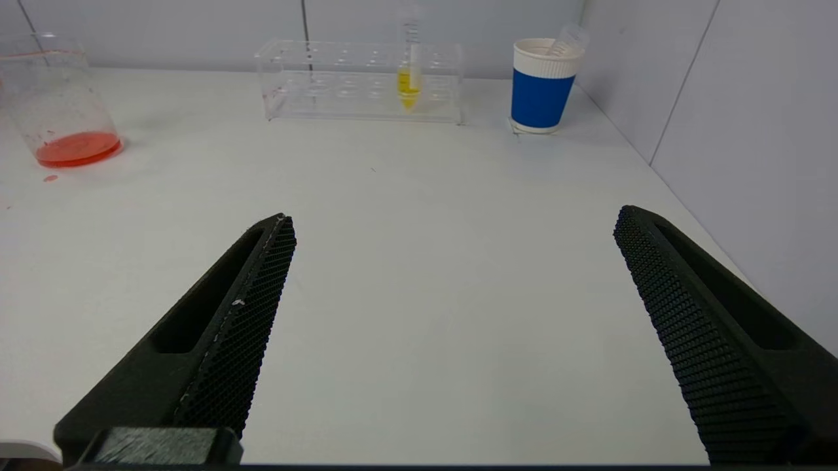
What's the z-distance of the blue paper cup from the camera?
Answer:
453 millimeters
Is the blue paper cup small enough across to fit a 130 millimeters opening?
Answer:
Yes
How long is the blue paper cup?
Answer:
111 millimeters
